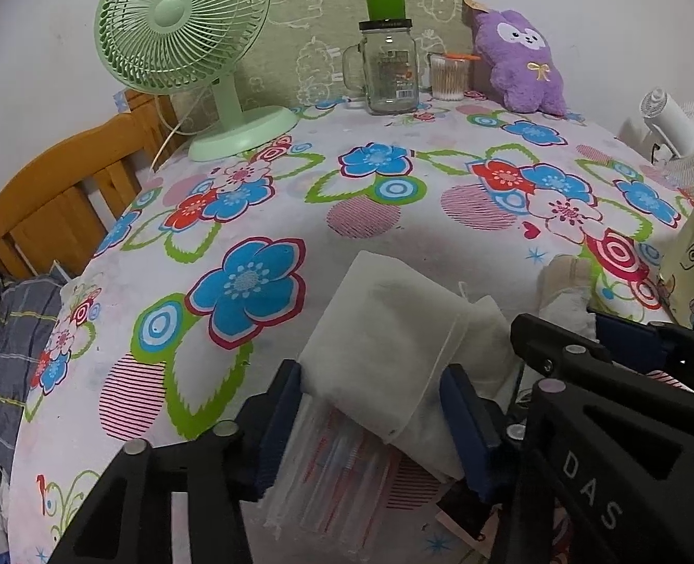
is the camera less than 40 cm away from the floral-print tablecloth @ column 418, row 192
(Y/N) Y
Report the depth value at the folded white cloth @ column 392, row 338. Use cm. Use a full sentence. The range from the camera to the folded white cloth @ column 392, row 338 is 11.4 cm.
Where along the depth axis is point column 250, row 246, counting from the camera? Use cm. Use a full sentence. The range from the camera to point column 250, row 246 is 23.0 cm.
